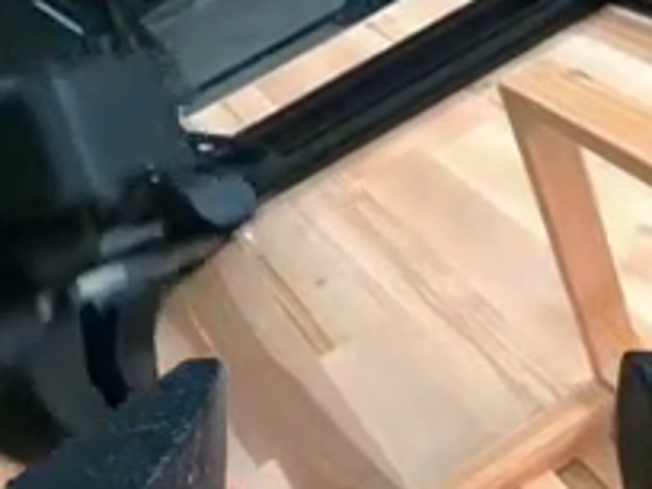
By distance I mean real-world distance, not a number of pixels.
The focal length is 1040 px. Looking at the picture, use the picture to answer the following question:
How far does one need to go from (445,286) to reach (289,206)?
161mm

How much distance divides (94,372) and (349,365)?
0.767 ft

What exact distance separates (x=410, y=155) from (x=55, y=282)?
0.403 m

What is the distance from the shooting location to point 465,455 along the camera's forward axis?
462 mm

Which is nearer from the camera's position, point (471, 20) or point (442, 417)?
point (442, 417)

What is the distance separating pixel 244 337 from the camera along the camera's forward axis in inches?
23.38

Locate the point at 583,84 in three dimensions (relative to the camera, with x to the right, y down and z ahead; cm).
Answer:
(8.3, -5.2, 33.5)

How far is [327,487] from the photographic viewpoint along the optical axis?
0.479m

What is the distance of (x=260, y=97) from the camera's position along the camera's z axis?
2.708 feet

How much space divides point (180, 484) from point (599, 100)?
26.7cm

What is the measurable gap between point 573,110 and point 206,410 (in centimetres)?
25.5

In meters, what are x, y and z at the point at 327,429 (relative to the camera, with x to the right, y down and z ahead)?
(0.001, 0.090, 0.509)

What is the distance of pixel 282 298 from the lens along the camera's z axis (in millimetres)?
609

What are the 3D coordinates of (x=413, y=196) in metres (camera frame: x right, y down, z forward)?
(0.054, -0.030, 0.642)

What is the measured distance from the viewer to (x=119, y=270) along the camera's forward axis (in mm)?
326

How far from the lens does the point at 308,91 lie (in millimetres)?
798

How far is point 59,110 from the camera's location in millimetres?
280

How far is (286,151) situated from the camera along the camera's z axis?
72.3cm

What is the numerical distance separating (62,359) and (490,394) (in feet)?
0.780
